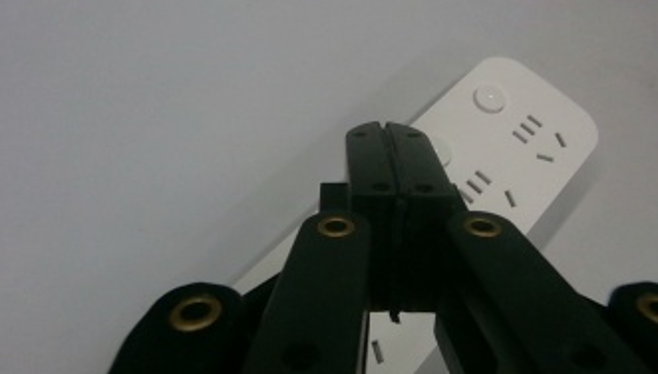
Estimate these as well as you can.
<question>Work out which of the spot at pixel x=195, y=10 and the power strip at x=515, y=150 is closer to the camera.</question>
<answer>Looks like the power strip at x=515, y=150.</answer>
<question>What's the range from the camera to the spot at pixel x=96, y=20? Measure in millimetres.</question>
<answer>That's 254 millimetres.</answer>
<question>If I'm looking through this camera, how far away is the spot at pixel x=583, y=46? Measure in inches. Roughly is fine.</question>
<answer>Depth: 10 inches.</answer>
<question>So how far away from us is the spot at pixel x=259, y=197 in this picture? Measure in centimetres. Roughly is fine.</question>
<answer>That's 21 centimetres.</answer>
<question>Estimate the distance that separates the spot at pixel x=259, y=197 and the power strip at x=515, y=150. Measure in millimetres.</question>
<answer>122 millimetres or so.</answer>
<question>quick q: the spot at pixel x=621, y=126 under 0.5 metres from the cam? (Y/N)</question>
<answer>Y</answer>
